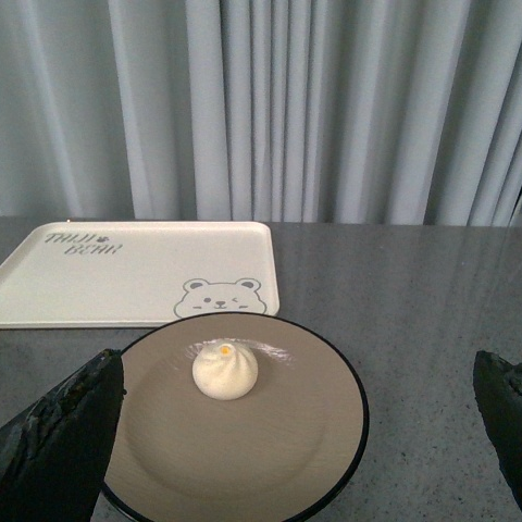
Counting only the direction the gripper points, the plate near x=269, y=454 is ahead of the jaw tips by 0.14 meters.
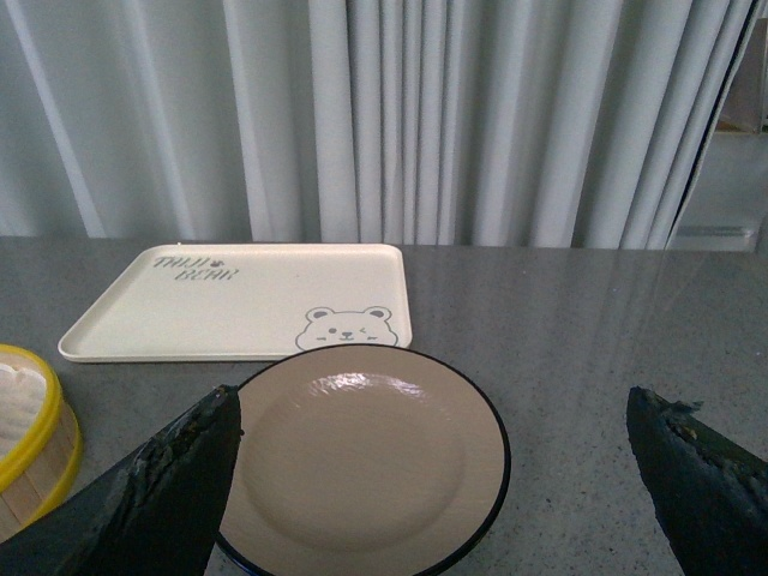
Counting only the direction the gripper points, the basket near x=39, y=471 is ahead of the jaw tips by 0.15 meters.
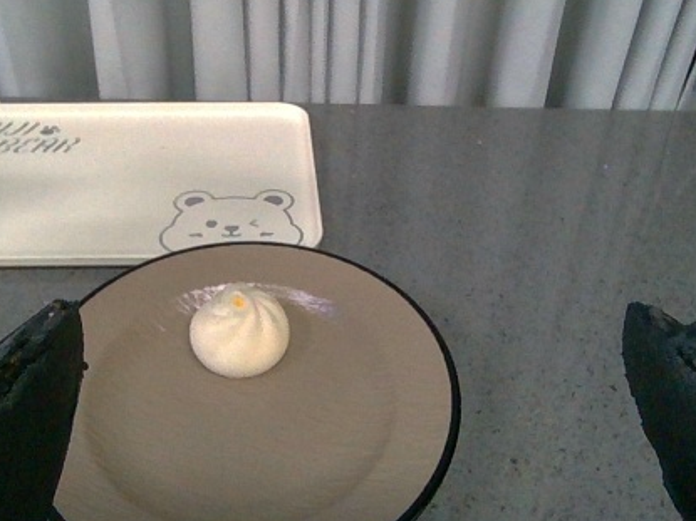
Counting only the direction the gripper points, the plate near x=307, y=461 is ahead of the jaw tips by 0.14 meters.
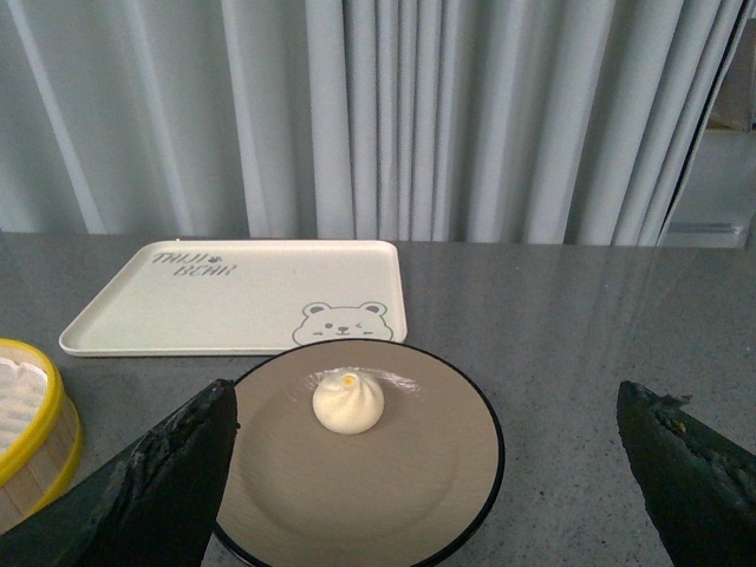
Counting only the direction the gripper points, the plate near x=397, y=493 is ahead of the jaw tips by 0.14 meters.
